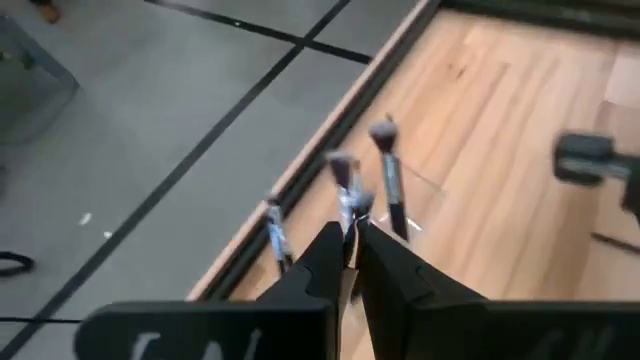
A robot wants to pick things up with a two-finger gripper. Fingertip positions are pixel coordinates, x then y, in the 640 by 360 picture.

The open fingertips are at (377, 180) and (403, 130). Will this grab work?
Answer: Yes

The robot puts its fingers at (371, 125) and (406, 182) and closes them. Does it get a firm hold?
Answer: Yes

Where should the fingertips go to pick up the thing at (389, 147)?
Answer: [[363, 162], [409, 150]]

